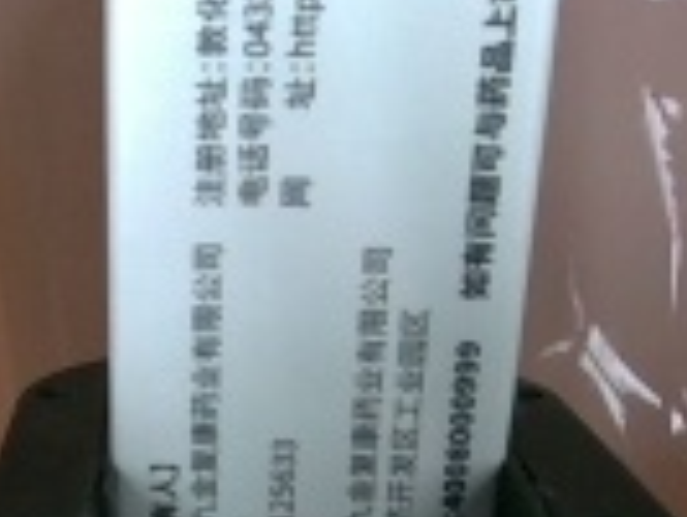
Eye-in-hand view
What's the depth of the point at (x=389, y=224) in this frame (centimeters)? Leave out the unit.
8.4
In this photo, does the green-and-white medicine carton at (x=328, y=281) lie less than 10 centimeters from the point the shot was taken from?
yep
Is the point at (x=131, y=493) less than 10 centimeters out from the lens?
yep
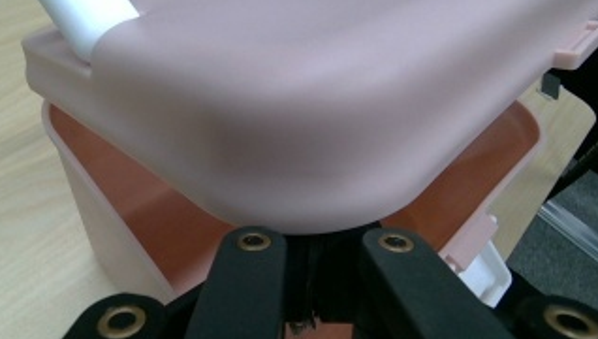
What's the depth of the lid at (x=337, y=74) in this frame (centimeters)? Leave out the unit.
7.5
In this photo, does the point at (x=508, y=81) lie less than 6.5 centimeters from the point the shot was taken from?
nope
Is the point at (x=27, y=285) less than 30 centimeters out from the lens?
yep
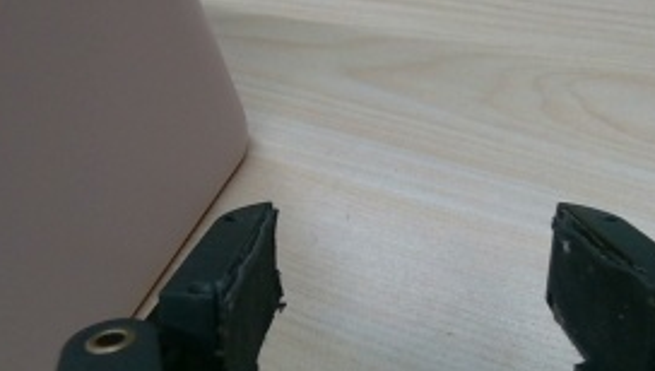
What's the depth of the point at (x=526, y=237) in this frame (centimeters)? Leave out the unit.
16.0
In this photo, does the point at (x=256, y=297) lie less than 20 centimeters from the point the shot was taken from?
yep
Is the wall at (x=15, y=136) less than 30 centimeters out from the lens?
yep
